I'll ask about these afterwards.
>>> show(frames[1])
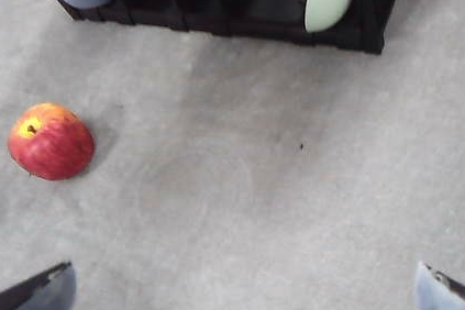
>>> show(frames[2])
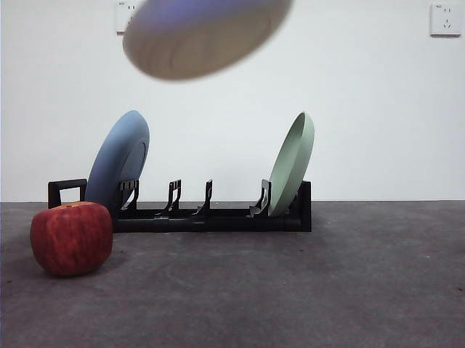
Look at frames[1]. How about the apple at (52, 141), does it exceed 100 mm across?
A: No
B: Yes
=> A: No
